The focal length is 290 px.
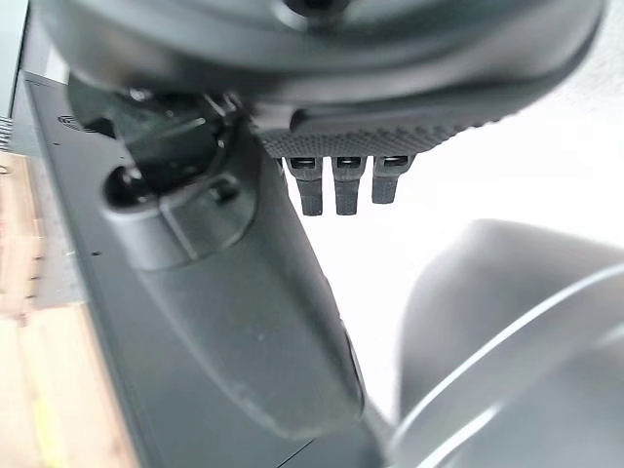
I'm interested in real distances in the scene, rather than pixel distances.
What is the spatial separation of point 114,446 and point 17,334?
0.694 feet

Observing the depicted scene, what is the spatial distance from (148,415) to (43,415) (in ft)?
0.388

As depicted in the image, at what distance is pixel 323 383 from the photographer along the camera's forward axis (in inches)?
2.75

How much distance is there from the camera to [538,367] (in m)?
0.171

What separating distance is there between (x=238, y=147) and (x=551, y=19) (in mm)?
51

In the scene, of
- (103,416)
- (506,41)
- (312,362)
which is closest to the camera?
(506,41)

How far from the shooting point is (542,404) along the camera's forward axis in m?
0.154

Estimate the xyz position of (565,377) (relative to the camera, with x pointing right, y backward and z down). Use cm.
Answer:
(15.3, -17.5, 8.3)

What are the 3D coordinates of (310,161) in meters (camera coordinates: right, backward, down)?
(0.000, -0.121, -0.033)

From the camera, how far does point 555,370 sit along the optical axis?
0.175 metres

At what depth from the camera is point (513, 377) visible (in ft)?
0.544

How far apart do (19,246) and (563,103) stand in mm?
1036

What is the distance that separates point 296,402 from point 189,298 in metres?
0.037

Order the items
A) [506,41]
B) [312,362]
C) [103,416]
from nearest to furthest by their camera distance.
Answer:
[506,41] < [312,362] < [103,416]

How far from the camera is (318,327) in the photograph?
66 millimetres

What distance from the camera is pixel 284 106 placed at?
0.172 ft

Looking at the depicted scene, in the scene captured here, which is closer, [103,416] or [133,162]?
[133,162]

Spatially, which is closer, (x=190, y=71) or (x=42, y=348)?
(x=190, y=71)

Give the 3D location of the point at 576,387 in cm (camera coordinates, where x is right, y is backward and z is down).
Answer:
(15.6, -16.9, 8.6)

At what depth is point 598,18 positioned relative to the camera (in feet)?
0.145

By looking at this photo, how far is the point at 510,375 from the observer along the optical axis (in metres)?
0.169

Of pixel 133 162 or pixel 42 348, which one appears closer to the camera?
pixel 133 162
